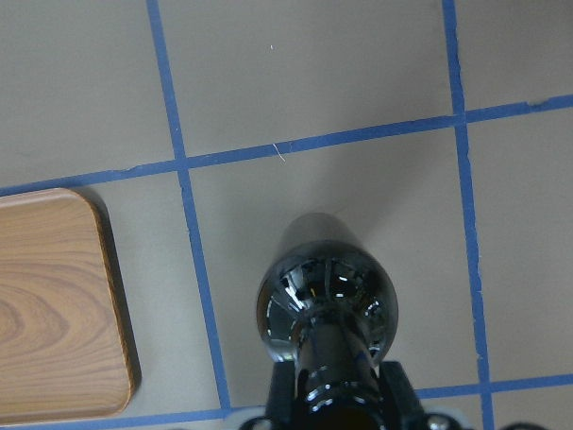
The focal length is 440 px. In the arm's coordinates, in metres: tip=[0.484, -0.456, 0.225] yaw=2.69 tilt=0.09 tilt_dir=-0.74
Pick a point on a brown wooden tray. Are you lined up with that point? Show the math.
Brown wooden tray: pixel (66, 369)
Going straight down, the gripper lands at: (336, 385)
Error right in the image ≈ -0.271 m
Error up in the image ≈ -0.099 m, after correcting for the viewing angle (in raw pixels, the point is above the landing spot)
Image right, in the arm's axes = (cos(yaw), sin(yaw)) = (cos(2.69), sin(2.69)) = (-0.900, 0.436)
Image up, in the arm's axes = (-sin(yaw), cos(yaw)) = (-0.436, -0.900)
Move = error right × image right + error up × image up = -0.271 × (-0.900, 0.436) + (-0.099) × (-0.436, -0.900) = (0.287, -0.029) m
Goal = tip + move = (0.484, -0.456) + (0.287, -0.029) = (0.771, -0.485) m
Length of the move = √(0.287² + (-0.029)²) = 0.288 m
Lined up (within 0.02 m)? 0.288 ≥ 0.02, so no
